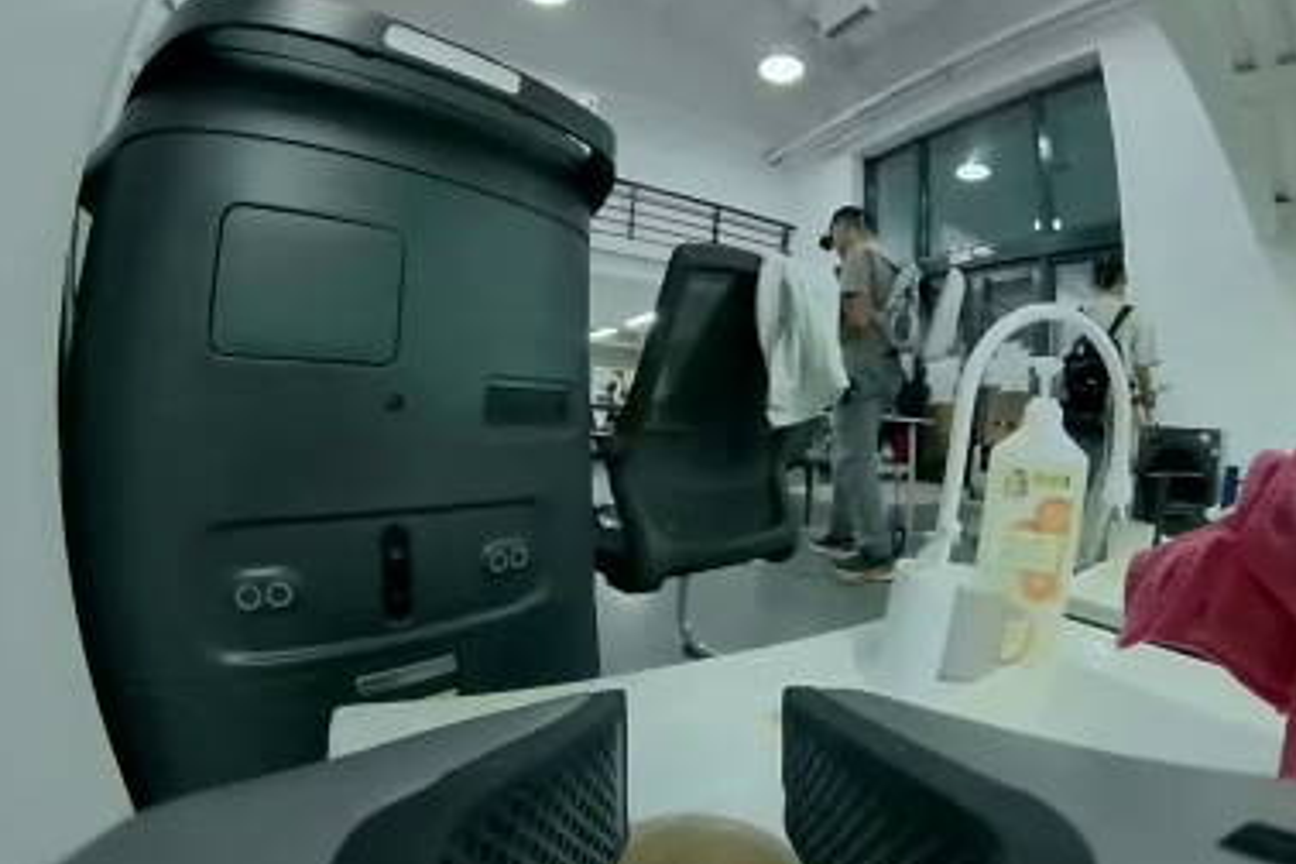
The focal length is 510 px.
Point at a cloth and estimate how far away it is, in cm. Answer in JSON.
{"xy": [793, 306], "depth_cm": 86.4}
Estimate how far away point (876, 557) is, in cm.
241.2
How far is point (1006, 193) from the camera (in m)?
4.75
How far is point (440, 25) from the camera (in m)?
3.96
